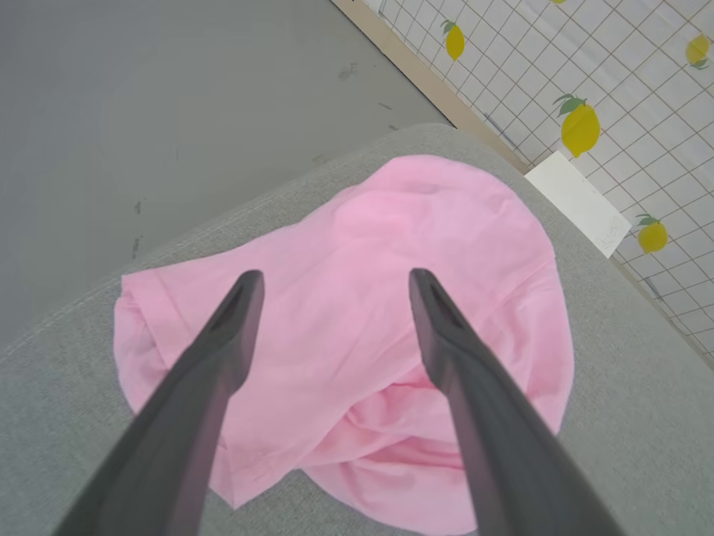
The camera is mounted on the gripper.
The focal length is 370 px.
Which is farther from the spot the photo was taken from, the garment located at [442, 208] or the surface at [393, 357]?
the garment located at [442, 208]
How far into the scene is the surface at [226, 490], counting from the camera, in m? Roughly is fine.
~0.18 meters
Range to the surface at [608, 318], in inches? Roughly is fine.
~13 inches
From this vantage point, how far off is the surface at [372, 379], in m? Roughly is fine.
~0.19 meters
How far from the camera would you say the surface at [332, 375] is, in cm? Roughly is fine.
~19 centimeters
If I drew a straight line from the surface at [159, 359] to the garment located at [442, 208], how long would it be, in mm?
~205 millimeters
